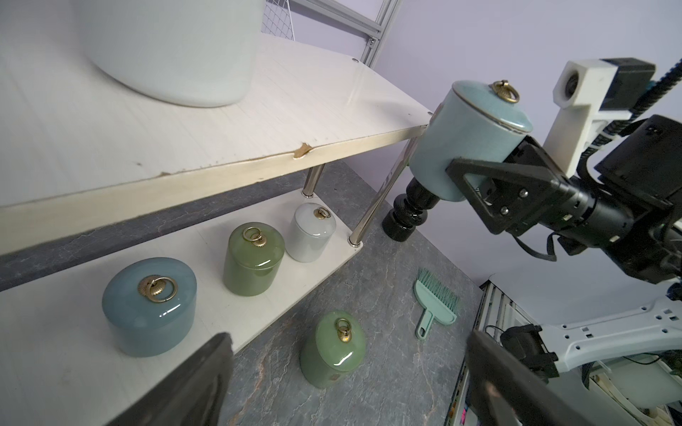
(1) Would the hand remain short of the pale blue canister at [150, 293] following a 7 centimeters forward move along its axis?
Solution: Yes
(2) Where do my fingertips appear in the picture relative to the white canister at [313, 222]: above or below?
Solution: Below
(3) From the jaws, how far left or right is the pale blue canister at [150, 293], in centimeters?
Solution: 18.6 to the left
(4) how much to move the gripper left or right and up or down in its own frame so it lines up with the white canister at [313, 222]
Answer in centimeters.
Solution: 4.9 to the left / 10.6 down
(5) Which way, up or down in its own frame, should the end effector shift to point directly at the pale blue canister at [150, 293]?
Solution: down
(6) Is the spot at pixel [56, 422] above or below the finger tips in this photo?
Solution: Below
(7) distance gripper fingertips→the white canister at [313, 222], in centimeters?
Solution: 30.3
